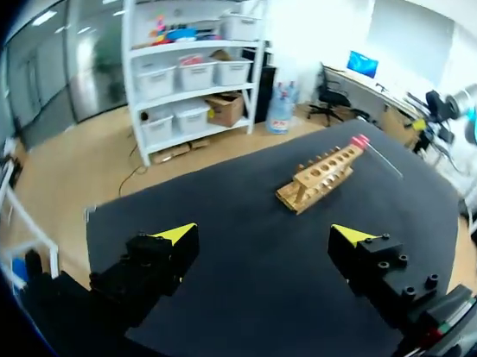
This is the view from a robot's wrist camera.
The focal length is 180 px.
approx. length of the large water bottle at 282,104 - 53 centimeters
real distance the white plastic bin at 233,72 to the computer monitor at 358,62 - 215 centimeters
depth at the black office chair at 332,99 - 222 centimeters
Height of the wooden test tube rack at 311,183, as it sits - 9 centimeters
